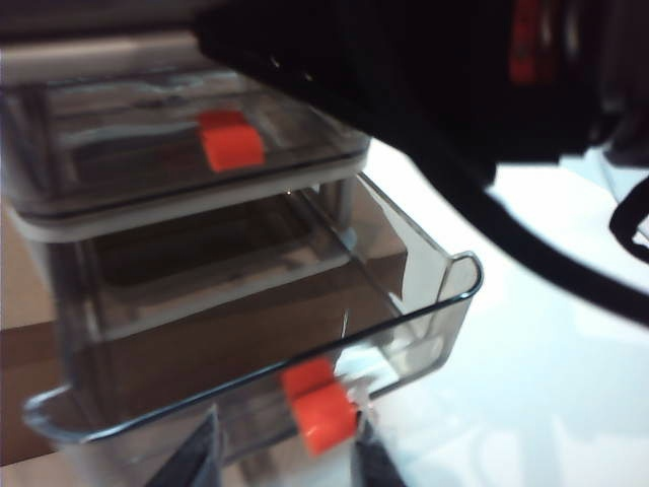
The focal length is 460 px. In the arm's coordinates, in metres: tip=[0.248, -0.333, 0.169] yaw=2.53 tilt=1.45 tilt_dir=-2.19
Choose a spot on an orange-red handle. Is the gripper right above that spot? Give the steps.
Orange-red handle: at (319, 407)
Spot straight below the gripper: below the picture
Offset right in the picture ≈ 0.007 m
Offset up in the picture ≈ 0.026 m
Picture right, in the arm's axes = (cos(yaw), sin(yaw)) = (cos(2.53), sin(2.53)) = (-0.819, 0.574)
Picture up, in the arm's axes = (-sin(yaw), cos(yaw)) = (-0.574, -0.819)
Move = offset right × picture right + offset up × picture up = 0.007 × (-0.819, 0.574) + 0.026 × (-0.574, -0.819) = (-0.021, -0.017) m
Target = tip + move = (0.248, -0.333) + (-0.021, -0.017) = (0.227, -0.350) m
Length of the move = √((-0.021)² + (-0.017)²) = 0.027 m
Lined up (within 0.02 m)? 0.027 ≥ 0.02, so no
